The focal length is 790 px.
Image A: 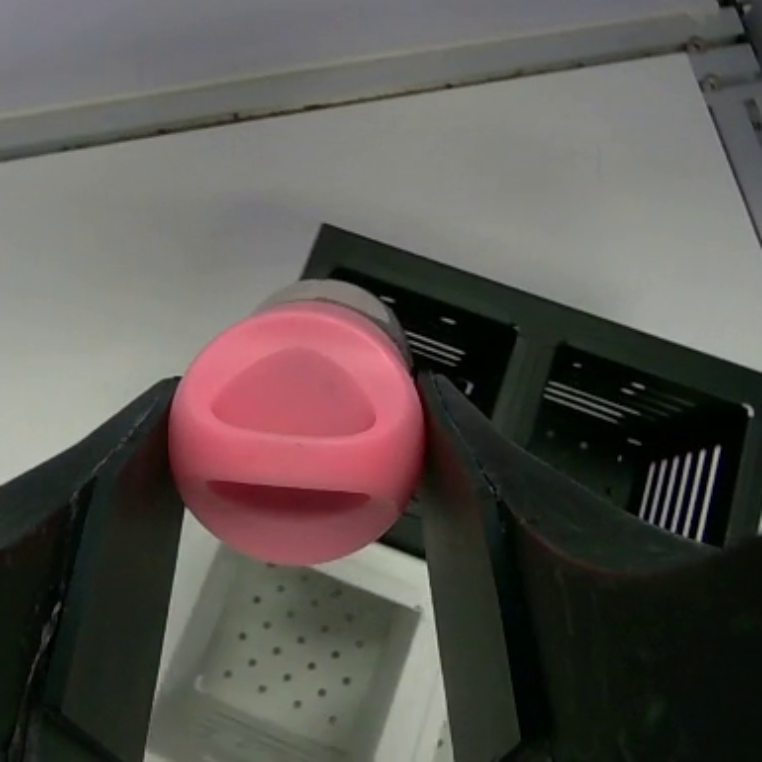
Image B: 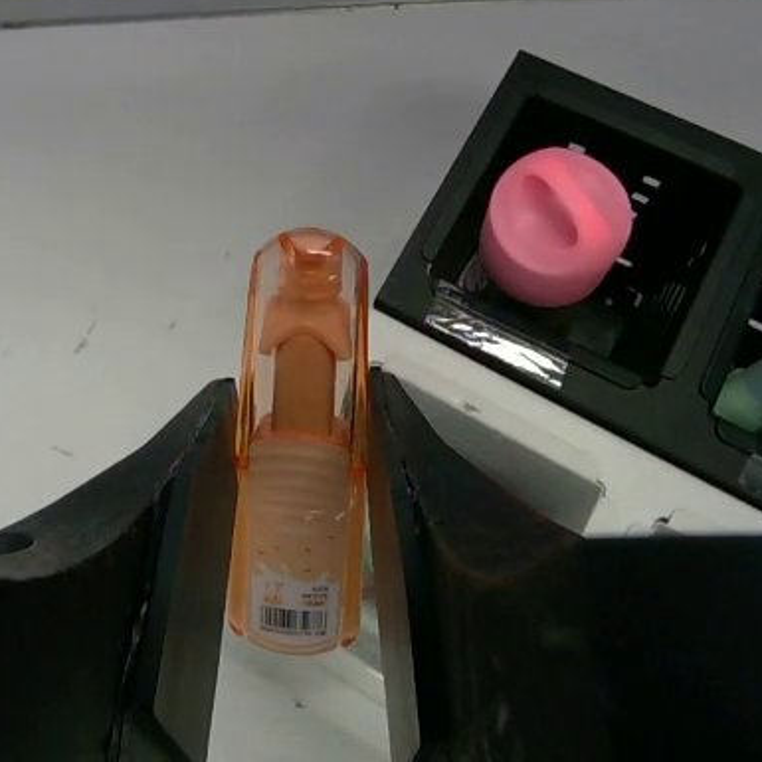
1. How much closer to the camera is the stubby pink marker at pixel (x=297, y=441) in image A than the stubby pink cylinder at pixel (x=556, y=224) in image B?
9.7 cm
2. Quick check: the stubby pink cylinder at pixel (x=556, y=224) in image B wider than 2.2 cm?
yes
